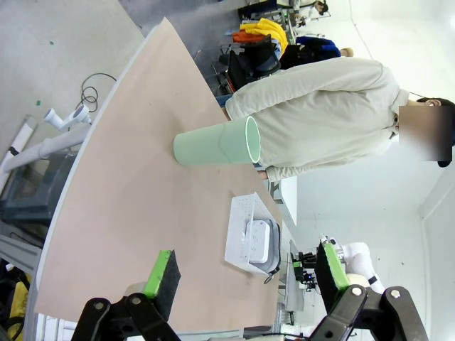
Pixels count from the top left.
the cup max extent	6.8 inches
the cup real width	2.8 inches
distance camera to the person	32.5 inches
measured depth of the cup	18.0 inches
